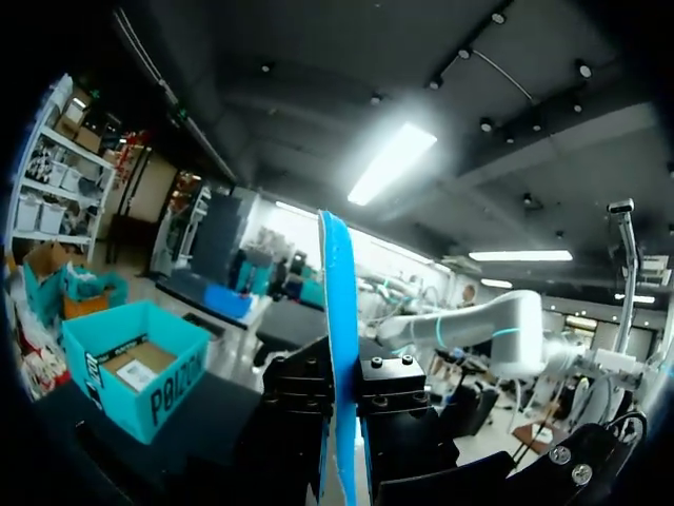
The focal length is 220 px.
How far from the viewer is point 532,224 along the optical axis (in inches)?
105.67

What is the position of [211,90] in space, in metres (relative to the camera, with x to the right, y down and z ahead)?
(-1.970, -2.523, 2.144)

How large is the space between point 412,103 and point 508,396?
15.235 ft

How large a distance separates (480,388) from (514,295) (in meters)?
1.877

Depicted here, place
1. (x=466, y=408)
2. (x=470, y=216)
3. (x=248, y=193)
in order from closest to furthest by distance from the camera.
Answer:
(x=466, y=408), (x=470, y=216), (x=248, y=193)

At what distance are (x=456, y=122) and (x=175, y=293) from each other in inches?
118.81

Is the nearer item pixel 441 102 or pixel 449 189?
pixel 441 102

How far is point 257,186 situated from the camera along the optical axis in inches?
191.55

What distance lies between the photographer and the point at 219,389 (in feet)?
1.764

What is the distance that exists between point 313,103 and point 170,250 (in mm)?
3678

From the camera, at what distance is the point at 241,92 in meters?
2.299

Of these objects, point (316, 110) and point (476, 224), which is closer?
point (316, 110)

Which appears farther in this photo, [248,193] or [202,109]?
[248,193]

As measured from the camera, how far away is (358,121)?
245.9cm

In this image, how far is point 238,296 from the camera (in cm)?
142.6

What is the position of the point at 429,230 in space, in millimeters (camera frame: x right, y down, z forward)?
(1963, -665, 4812)

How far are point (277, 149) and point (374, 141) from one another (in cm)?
204.9

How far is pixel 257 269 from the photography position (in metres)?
1.960

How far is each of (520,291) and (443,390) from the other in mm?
2159

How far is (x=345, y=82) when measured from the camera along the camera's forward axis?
188.8 centimetres

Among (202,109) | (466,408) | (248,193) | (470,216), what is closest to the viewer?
(466,408)

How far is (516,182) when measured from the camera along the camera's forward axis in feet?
7.182

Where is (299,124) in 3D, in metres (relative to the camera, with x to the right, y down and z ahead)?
(-0.658, -2.026, 2.877)
